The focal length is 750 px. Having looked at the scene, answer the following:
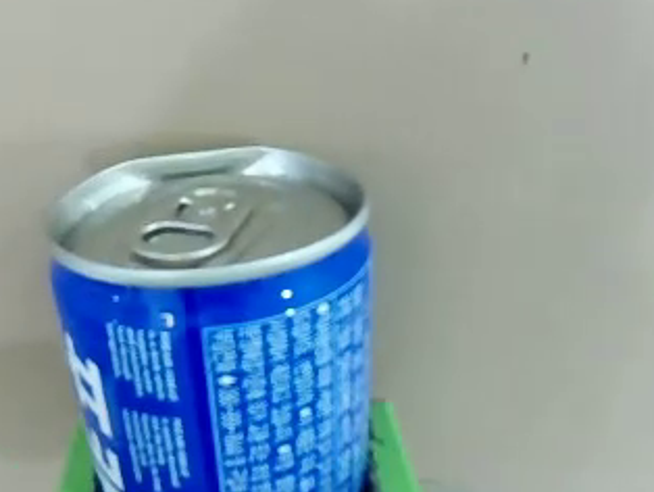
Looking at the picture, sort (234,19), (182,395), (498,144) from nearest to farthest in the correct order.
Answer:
1. (182,395)
2. (234,19)
3. (498,144)

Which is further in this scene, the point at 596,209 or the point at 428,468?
the point at 428,468

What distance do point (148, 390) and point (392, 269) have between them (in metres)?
0.070

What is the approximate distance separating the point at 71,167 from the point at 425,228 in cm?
7.5

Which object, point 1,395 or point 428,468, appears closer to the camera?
point 1,395

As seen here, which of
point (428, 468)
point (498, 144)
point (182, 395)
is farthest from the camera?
point (428, 468)

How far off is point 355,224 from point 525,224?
0.194ft

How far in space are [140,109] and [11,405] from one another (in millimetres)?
76

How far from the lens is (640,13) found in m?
0.150

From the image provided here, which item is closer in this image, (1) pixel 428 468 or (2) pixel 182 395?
(2) pixel 182 395

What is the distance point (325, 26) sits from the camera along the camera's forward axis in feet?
0.454

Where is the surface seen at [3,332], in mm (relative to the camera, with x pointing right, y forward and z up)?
(-70, 151, -19)

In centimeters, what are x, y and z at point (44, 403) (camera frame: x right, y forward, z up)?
(-6.4, 16.1, -3.6)

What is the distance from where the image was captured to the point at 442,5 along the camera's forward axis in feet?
0.463

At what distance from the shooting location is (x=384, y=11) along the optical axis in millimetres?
139

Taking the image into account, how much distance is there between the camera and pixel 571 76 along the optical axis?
0.502 feet

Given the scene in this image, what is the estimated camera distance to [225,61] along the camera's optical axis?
13.7cm

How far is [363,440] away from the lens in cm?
13.7

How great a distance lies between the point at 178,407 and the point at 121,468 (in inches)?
0.75

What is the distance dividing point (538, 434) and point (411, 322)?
0.057 meters

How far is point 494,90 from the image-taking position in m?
0.151

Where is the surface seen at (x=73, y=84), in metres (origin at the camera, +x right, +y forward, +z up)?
(-0.047, 0.133, 0.031)

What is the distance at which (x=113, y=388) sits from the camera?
113mm
